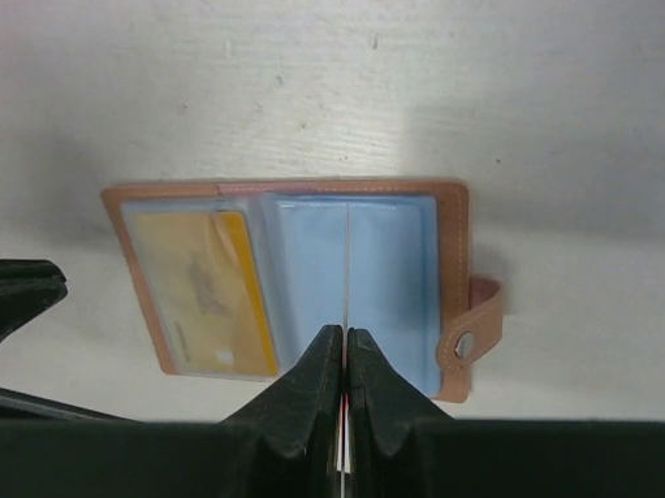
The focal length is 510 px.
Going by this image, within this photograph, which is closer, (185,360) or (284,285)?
(284,285)

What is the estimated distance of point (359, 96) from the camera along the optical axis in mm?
182

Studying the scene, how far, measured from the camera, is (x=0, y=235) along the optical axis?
10.56 inches

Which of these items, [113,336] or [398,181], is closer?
[398,181]

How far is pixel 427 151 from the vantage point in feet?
0.603

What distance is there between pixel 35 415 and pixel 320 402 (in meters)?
0.332

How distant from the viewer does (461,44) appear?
16.5 cm

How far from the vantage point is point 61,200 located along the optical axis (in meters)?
0.245

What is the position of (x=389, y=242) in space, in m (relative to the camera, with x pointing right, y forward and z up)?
(0.022, 0.198, 0.002)

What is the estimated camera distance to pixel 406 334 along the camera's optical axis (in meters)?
0.213

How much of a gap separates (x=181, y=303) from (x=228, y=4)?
131mm

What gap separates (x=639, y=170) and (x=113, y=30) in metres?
0.195

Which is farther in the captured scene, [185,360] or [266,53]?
[185,360]

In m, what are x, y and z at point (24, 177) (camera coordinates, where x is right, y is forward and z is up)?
(-0.144, 0.245, 0.033)

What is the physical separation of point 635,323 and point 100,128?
23.0 cm

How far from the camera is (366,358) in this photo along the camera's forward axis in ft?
0.367

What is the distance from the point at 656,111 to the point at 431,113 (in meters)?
0.070

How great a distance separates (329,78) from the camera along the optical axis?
0.182 m

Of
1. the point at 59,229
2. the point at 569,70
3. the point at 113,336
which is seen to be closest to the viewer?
the point at 569,70

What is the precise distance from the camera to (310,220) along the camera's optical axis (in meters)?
0.203

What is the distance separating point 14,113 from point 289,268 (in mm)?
138

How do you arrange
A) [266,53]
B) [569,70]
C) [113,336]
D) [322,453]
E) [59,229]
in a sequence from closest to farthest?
[322,453], [569,70], [266,53], [59,229], [113,336]

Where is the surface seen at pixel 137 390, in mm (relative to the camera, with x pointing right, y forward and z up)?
(-113, 297, -82)
